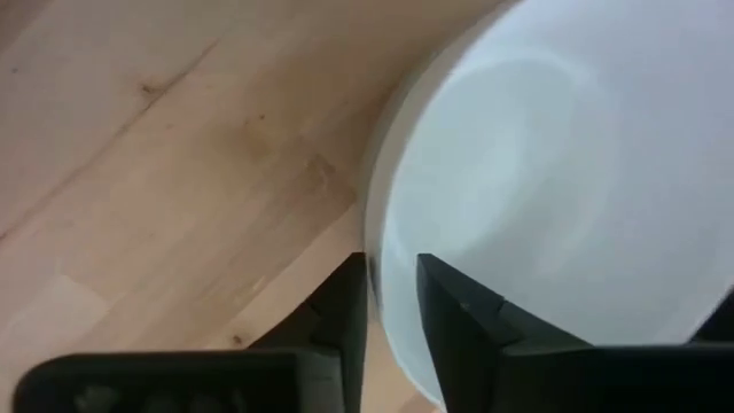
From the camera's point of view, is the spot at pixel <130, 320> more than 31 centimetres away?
No.
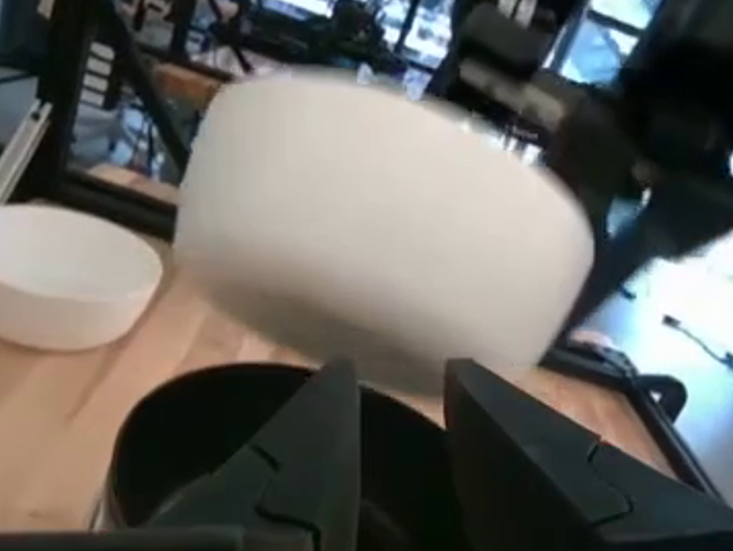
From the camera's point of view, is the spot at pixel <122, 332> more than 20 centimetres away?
Yes.
